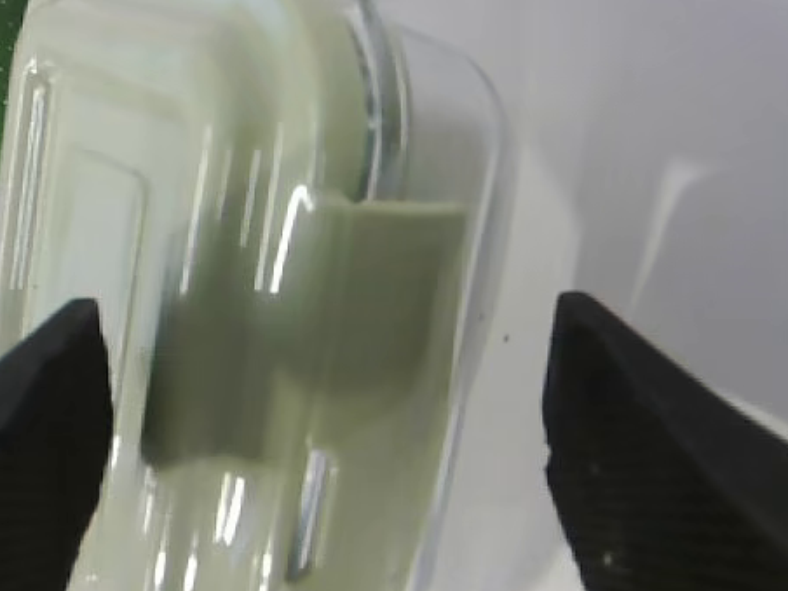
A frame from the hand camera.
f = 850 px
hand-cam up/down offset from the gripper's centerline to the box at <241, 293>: 1.6 cm up
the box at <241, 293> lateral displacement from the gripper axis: 1.0 cm left
